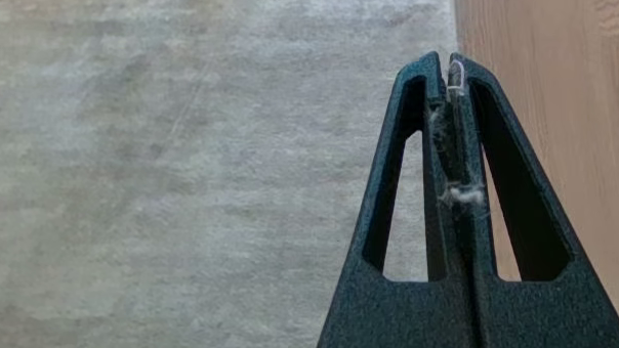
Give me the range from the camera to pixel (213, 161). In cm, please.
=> Roughly 108.2cm
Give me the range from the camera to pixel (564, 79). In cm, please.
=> Roughly 111.2cm
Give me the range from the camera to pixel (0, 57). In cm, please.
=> Roughly 123.5cm
